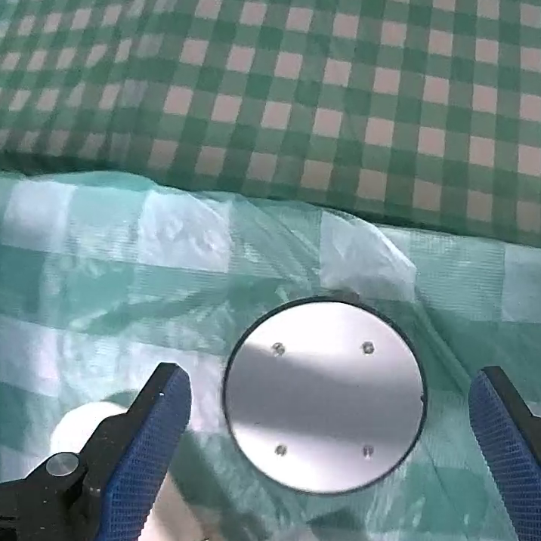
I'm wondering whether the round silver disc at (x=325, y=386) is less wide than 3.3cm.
no

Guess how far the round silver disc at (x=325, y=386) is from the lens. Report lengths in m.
roughly 0.13m

